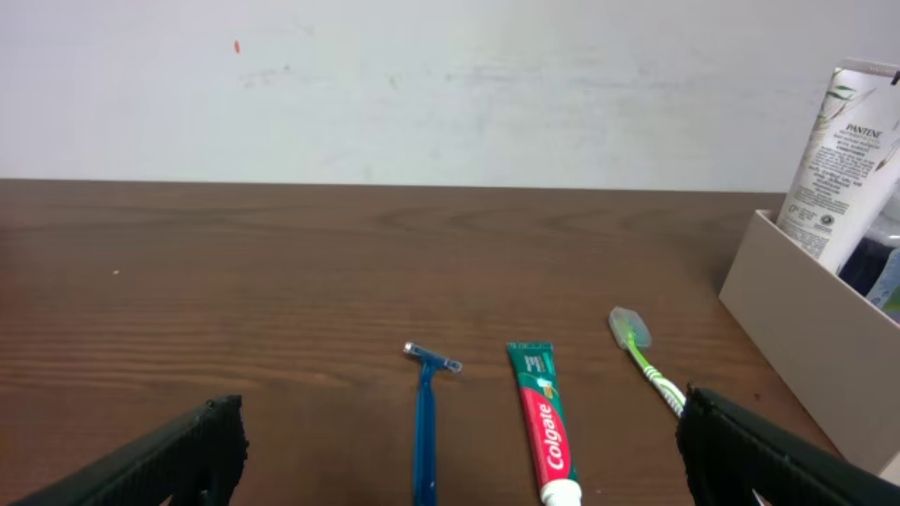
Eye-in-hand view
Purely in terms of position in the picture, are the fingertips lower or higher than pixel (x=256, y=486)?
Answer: Higher.
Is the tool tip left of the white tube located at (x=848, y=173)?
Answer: Yes.
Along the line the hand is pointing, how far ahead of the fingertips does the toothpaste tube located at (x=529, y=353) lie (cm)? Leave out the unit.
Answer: 20.3
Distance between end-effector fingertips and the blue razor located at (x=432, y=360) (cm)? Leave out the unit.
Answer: 24.8
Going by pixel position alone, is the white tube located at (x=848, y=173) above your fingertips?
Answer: Yes.
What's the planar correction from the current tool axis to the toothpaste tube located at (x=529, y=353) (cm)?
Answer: right: 5.8, down: 14.5
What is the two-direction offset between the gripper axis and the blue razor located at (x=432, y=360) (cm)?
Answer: left: 1.4, down: 14.8
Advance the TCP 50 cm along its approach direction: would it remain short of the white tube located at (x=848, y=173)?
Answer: No.
